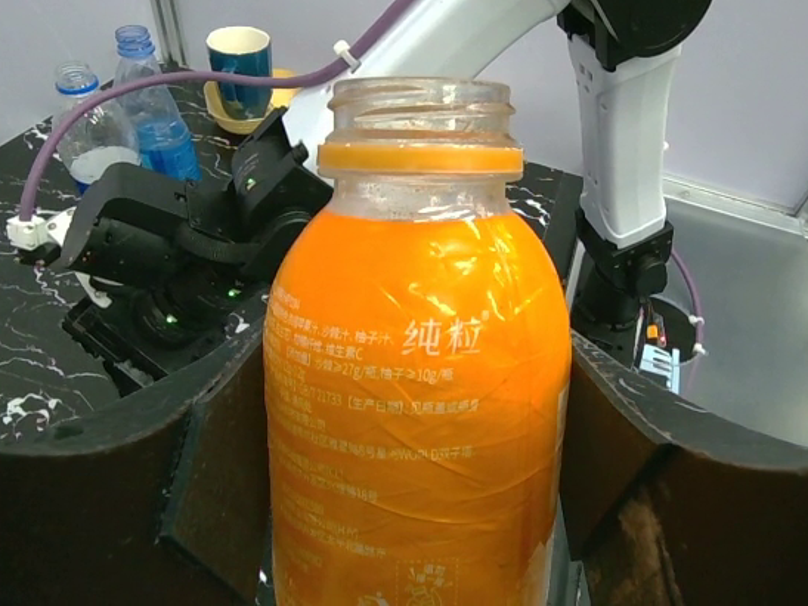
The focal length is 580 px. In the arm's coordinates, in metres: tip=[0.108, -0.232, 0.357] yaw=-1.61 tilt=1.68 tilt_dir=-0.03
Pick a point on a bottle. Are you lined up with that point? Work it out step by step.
Bottle: at (418, 336)
Spot straight below the gripper: (421, 331)
Gap right in the picture ≈ -0.003 m
Gap up in the picture ≈ -0.036 m
Picture right, in the arm's axes = (cos(yaw), sin(yaw)) = (cos(-1.61), sin(-1.61)) = (-0.039, -0.999)
Picture up, in the arm's axes = (-sin(yaw), cos(yaw)) = (0.999, -0.039)
Move = gap right * picture right + gap up * picture up = -0.003 * (-0.039, -0.999) + (-0.036) * (0.999, -0.039) = (-0.036, 0.004) m
Goal = tip + move = (0.108, -0.232) + (-0.036, 0.004) = (0.072, -0.228) m
Distance to move = sqrt((-0.036)^2 + 0.004^2) = 0.036 m
Lined up (within 0.02 m)? 0.036 >= 0.02, so no
